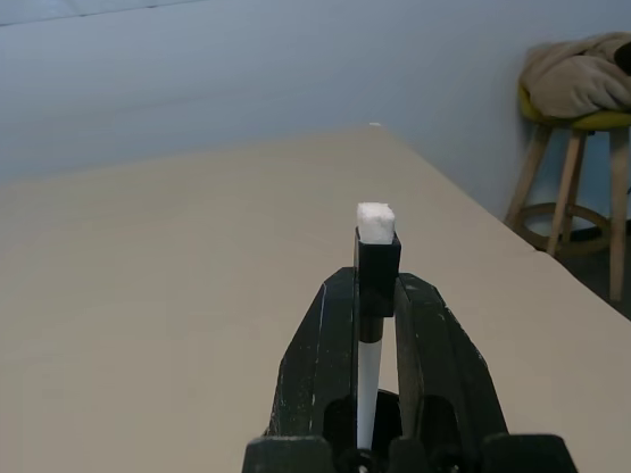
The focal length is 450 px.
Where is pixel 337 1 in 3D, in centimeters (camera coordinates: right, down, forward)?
(6.0, -64.5, 123.4)

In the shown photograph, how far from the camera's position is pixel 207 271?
1.752 ft

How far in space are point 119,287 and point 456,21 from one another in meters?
1.234

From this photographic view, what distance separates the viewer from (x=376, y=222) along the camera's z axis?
4.61 inches

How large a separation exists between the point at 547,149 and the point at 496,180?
0.217m

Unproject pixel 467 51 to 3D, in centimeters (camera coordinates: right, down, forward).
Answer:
(46.9, -56.8, 136.6)

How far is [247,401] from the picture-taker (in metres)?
0.351

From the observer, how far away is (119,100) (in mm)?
1248

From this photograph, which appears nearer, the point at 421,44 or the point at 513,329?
the point at 513,329

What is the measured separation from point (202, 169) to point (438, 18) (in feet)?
2.902

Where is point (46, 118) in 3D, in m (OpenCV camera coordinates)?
(-0.735, -0.322, 1.238)

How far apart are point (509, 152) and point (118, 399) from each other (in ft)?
5.009

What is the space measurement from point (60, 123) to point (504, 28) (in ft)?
4.334

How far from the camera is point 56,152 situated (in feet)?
4.215

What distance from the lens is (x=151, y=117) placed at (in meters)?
1.285

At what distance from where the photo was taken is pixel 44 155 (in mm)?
1281

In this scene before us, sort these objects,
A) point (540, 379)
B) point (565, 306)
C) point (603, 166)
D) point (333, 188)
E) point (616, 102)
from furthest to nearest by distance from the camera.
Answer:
point (603, 166), point (616, 102), point (333, 188), point (565, 306), point (540, 379)

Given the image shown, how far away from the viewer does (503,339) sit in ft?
1.242

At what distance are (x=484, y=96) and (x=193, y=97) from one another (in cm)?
91.2

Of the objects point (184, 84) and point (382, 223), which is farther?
point (184, 84)

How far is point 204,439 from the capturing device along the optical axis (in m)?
0.325

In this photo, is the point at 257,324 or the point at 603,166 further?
the point at 603,166

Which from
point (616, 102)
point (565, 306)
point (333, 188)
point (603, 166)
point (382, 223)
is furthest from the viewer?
point (603, 166)
